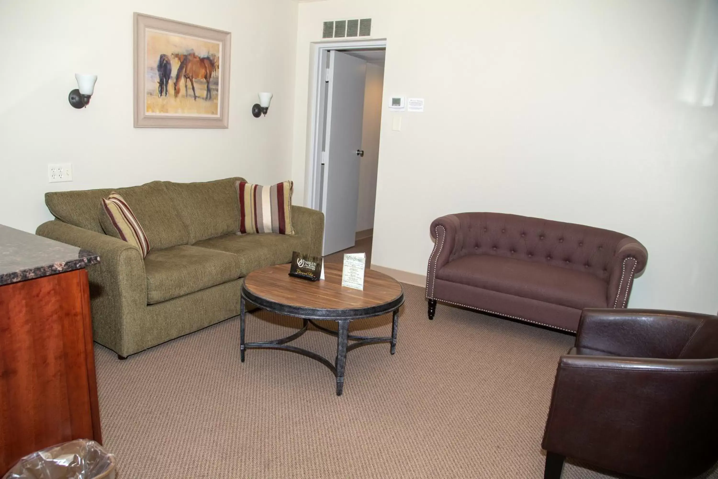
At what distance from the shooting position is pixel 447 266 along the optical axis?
3859mm

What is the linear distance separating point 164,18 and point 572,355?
358 cm

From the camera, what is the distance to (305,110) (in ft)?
17.6

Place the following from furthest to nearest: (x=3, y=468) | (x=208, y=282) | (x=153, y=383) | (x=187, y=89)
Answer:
1. (x=187, y=89)
2. (x=208, y=282)
3. (x=153, y=383)
4. (x=3, y=468)

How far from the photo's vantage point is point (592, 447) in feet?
6.39

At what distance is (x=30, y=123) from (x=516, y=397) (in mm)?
3240

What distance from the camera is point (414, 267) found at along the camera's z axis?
492 centimetres

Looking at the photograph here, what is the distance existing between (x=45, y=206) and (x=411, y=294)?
9.05 feet

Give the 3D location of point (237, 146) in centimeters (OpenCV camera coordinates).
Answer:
(-109, -84, 483)

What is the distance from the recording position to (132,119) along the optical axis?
3848 millimetres

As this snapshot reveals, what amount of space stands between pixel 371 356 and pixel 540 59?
2.60m

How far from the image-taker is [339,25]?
16.4 feet

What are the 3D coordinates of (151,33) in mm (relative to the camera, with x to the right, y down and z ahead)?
(-1484, -1476, 3854)

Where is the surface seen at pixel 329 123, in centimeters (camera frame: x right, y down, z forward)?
(-29, -117, 543)

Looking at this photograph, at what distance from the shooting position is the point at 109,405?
2.56 meters

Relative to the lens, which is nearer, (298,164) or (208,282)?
(208,282)

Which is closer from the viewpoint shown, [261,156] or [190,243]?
[190,243]

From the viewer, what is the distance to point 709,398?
1.82 metres

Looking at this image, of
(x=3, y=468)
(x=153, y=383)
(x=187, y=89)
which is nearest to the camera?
(x=3, y=468)

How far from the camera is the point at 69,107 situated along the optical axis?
3.43 meters

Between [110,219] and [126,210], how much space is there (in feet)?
0.48

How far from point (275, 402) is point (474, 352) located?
1.40m

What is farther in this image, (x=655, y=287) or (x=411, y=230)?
(x=411, y=230)
